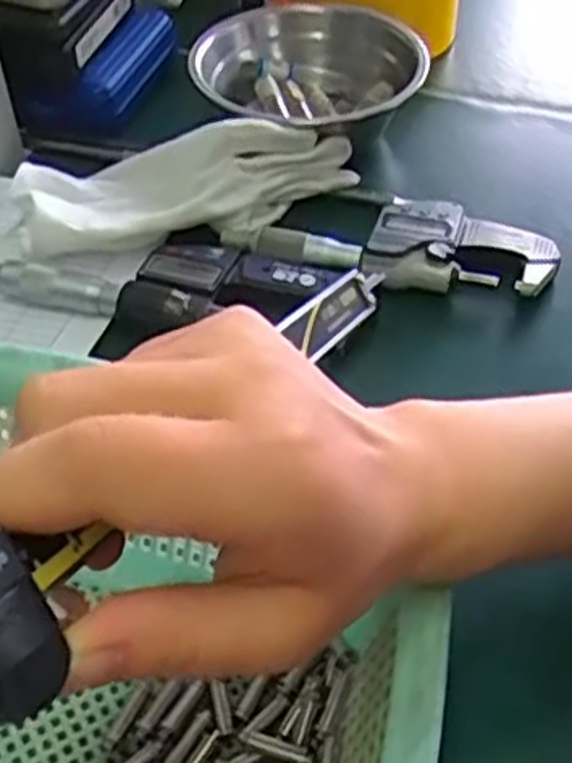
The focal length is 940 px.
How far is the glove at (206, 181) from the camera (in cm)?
46.8
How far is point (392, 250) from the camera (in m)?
0.452
